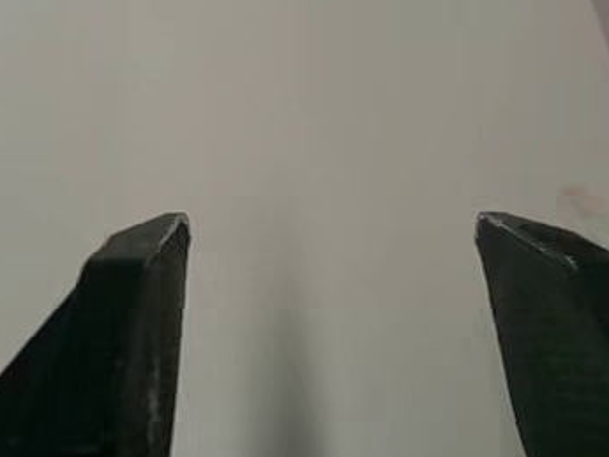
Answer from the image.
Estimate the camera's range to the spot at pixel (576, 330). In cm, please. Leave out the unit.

7.4

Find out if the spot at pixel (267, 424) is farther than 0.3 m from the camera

No

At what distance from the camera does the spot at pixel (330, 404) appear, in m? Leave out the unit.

0.156

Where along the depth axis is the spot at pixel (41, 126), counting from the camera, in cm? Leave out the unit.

19.6

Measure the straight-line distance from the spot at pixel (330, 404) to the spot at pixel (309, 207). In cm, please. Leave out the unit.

4.8

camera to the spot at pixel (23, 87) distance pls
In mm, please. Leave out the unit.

202

